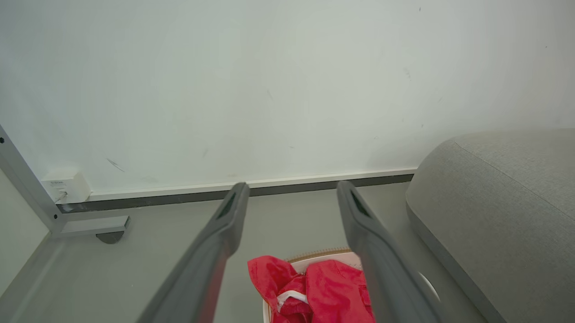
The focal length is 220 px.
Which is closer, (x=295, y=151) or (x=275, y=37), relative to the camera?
(x=275, y=37)

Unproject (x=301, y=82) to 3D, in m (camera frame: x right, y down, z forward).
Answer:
(0.038, -0.254, 0.627)

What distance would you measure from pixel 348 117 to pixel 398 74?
0.194 m

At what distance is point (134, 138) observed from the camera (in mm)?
625

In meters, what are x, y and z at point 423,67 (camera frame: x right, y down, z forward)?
(0.424, -0.324, 0.670)

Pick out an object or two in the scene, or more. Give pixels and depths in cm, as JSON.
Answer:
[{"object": "clothing", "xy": [323, 289], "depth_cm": 40.6}]

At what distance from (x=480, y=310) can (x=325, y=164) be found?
0.572 metres

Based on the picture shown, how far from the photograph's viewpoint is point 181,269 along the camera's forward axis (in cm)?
6.4

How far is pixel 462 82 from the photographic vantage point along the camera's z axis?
2.382 ft

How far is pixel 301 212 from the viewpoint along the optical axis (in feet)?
2.523

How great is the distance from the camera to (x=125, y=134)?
0.612 m

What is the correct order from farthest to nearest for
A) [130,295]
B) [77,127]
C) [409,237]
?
[409,237] > [77,127] > [130,295]

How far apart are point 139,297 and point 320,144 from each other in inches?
26.27

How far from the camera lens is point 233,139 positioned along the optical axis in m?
0.687

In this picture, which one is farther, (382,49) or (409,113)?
(409,113)

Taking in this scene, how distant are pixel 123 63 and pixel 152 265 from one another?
52.3 centimetres

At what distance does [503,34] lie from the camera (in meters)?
0.649

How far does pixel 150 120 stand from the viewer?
0.604m
